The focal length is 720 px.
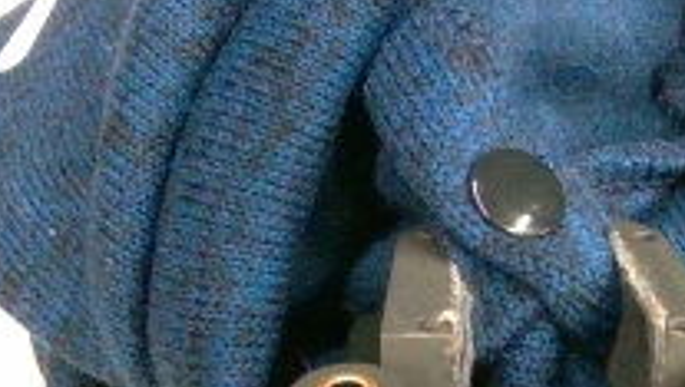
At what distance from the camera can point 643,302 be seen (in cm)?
7.6

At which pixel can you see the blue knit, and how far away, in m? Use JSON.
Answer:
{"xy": [259, 117], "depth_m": 0.085}

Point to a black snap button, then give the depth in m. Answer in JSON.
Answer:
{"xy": [517, 193], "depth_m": 0.087}

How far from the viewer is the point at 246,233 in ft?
0.279

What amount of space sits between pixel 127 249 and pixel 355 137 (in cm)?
3.1

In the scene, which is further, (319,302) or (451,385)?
(319,302)

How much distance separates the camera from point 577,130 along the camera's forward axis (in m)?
0.100

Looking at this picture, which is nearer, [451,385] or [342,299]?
[451,385]

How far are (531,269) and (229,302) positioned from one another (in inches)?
1.40

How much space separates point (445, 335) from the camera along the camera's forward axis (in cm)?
7.2

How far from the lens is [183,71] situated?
0.086 m

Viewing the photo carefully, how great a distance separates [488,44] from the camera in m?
0.091

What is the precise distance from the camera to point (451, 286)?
0.082 metres

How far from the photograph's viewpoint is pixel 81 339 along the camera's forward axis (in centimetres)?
10.1

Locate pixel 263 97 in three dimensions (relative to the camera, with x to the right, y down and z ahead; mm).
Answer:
(-9, -11, 85)

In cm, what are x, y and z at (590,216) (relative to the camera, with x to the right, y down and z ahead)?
(3.2, 0.3, 8.9)

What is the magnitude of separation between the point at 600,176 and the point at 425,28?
0.032 m

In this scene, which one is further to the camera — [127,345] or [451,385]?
[127,345]

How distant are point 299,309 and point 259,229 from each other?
0.017 m
